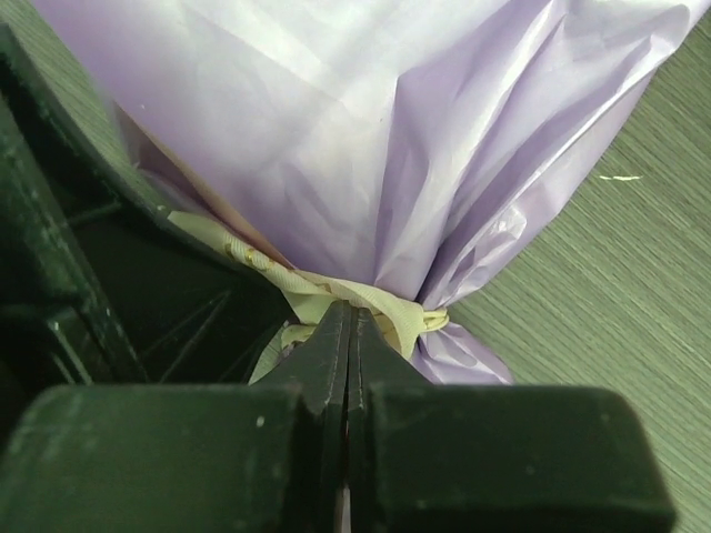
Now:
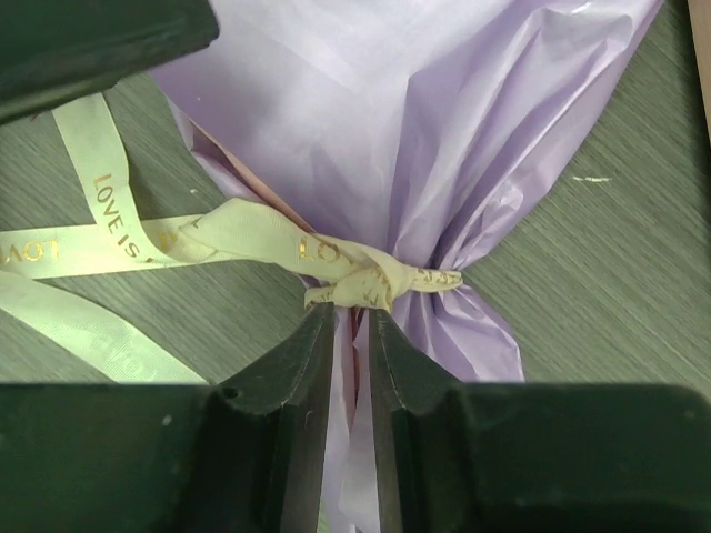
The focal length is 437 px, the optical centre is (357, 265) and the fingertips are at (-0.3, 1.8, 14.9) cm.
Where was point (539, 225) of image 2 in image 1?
[562, 233]
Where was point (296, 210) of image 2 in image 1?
[269, 241]
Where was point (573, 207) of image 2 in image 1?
[600, 210]
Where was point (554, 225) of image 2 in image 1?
[579, 232]
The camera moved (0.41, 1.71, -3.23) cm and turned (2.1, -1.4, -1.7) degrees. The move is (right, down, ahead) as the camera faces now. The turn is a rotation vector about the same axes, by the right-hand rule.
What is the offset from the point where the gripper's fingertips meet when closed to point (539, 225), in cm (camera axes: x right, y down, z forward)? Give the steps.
Match in image 1: (562, 233)
Lens distortion: small
With the camera's turn undone = (562, 233) rotated by (-2.1, 1.4, 1.7) degrees = (575, 255)
Shift in x = 575 - 539 = 36 px
Pixels from centre = 575 - 357 = 218 px
Depth = (focal length × move right - pixels from centre × move ahead) / shift = (437 × 0.41 - 218 × (-3.23)) / 36 = (179.17 - (-704.14)) / 36 = 883.31 / 36 = 24.5 cm
Right of the camera = (x - centre x) × depth / focal length = (539 - 357) × 24.5 / 437 = 10.2 cm
Down from the camera = (y - centre y) × depth / focal length = (225 - 265) × 24.5 / 437 = -2.2 cm
From the fingertips = (right, down, depth) - fingertips = (10.2, -2.2, 24.5) - (-0.3, 1.8, 14.9) = (10.5, -4.0, 9.6) cm
Between the fingers? no
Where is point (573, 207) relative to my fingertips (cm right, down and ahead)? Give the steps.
Match in image 1: (600, 210)
Lens distortion: small
With the camera's turn undone = (600, 210) rotated by (-2.1, 1.4, 1.7) degrees = (615, 233)
Shift in x = 615 - 573 = 42 px
Pixels from centre = 615 - 357 = 258 px
Depth = (focal length × move right - pixels from centre × move ahead) / shift = (437 × 0.41 - 258 × (-3.23)) / 42 = (179.17 - (-833.34)) / 42 = 1012.51 / 42 = 24.1 cm
Right of the camera ≈ 12.1 cm
Down from the camera ≈ -3.3 cm
From the fingertips = (right, down, depth) - fingertips = (12.1, -3.3, 24.1) - (-0.3, 1.8, 14.9) = (12.4, -5.1, 9.2) cm
Between the fingers? no
